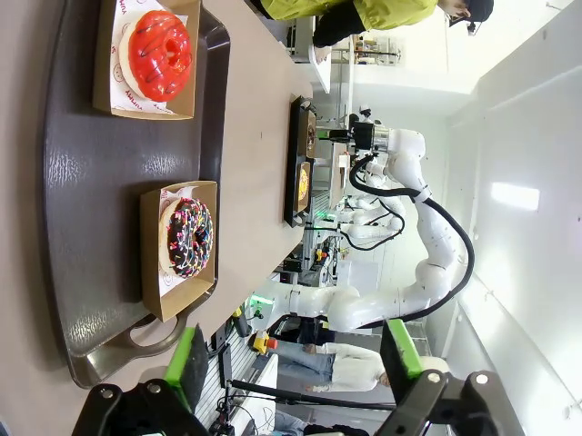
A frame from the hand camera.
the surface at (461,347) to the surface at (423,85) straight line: 3.3 m.
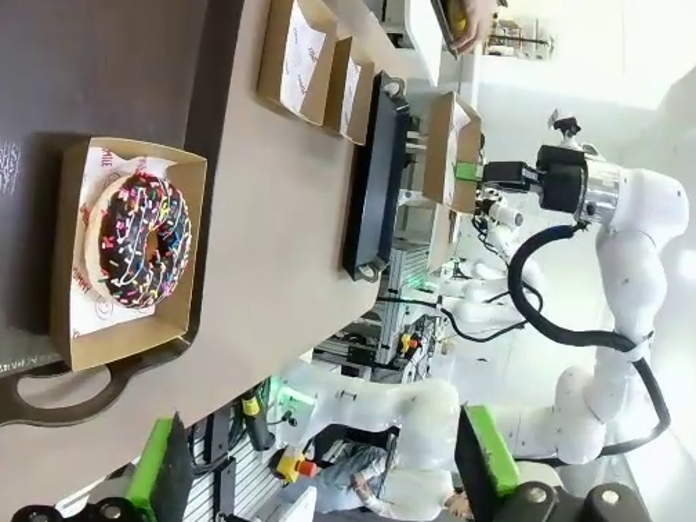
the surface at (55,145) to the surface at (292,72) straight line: 0.4 m.
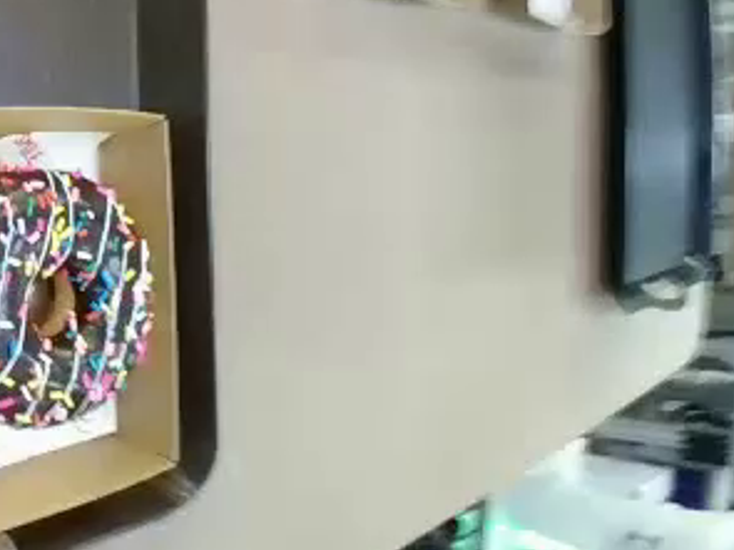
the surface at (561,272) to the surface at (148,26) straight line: 0.4 m.
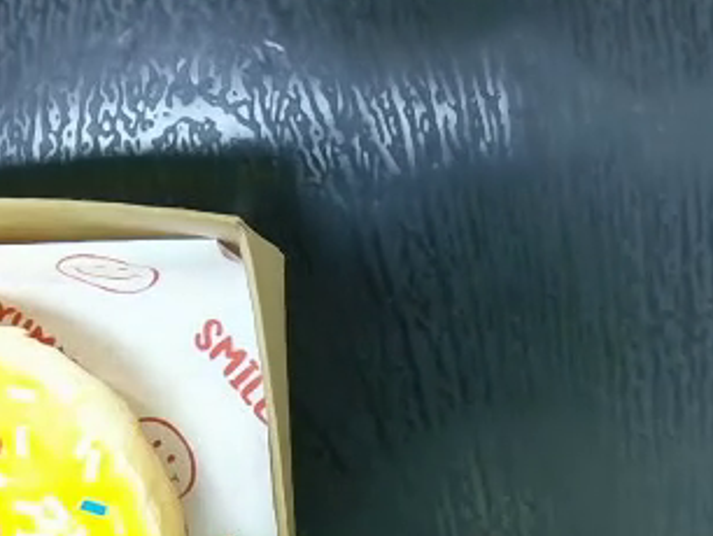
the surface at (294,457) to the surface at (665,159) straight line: 0.1 m.
